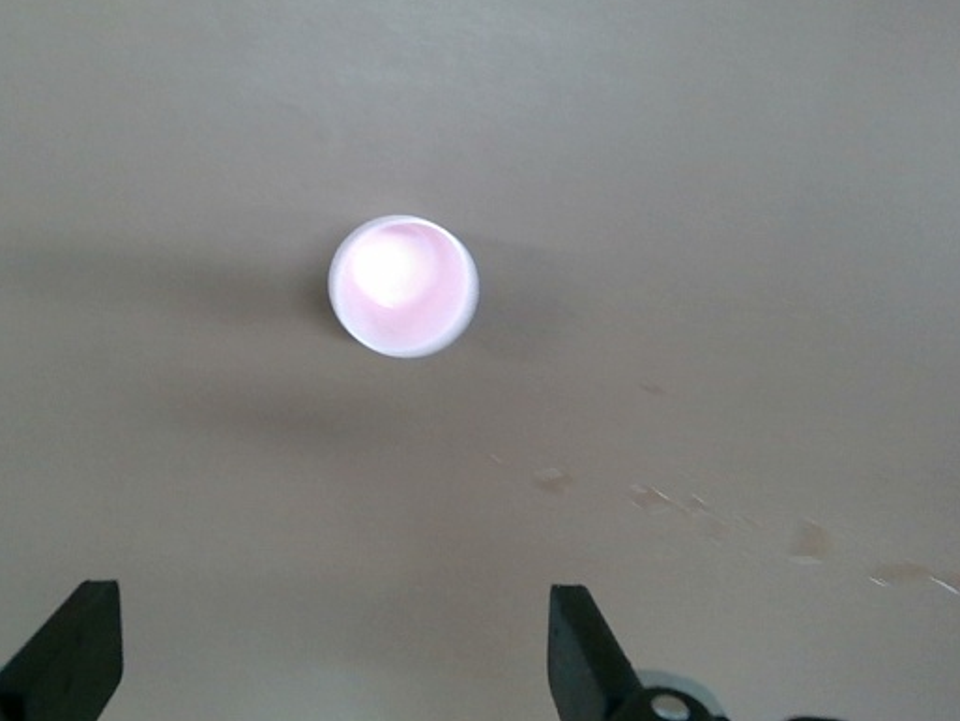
The alignment correction needed for the pink cup in the gripper frame is 2.1 cm right and 6.8 cm up.
Depth-wise, along the approach, the pink cup lies in front of the fingers by 28.6 cm.
